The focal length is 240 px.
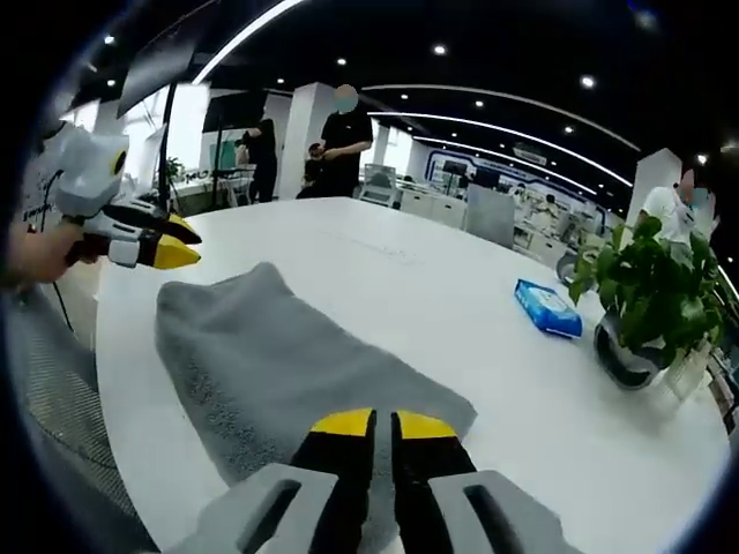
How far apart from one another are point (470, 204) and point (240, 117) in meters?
1.81

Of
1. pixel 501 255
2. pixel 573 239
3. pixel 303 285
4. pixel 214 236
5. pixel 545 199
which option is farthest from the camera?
pixel 545 199

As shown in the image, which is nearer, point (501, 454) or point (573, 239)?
point (501, 454)

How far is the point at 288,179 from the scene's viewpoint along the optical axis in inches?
135.76

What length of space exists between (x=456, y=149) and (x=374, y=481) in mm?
6623

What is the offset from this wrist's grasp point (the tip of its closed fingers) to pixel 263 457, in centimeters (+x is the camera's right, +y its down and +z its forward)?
(-9.3, 6.1, 0.3)

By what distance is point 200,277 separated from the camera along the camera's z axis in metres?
0.32

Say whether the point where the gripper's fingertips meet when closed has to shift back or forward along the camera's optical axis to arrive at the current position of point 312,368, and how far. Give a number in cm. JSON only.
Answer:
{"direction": "forward", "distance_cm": 9.2}

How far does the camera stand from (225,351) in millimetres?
209

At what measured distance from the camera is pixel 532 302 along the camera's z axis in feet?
1.33

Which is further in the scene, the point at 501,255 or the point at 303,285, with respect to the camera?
the point at 501,255

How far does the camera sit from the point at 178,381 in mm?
158

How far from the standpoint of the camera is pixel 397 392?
213 millimetres

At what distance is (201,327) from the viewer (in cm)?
22.8

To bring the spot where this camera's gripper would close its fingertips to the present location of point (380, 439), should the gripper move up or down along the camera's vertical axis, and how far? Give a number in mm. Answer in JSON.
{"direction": "down", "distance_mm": 58}

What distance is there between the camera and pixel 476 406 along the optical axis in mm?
209

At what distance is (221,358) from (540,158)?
20.312ft

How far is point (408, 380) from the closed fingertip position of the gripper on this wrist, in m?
0.11

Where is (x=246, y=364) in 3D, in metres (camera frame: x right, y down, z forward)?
(-0.127, 0.067, 0.203)

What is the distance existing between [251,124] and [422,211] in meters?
1.89

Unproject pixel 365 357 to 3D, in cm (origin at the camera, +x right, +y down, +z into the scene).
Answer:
(-1.4, 6.5, 24.8)

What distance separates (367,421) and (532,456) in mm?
188

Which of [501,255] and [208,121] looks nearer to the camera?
[501,255]

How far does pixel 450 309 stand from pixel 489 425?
20.7cm

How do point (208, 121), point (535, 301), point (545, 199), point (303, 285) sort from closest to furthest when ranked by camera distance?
1. point (303, 285)
2. point (535, 301)
3. point (208, 121)
4. point (545, 199)

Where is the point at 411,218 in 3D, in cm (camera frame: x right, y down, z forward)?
(14.1, -32.7, 100.5)

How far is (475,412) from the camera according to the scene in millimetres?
201
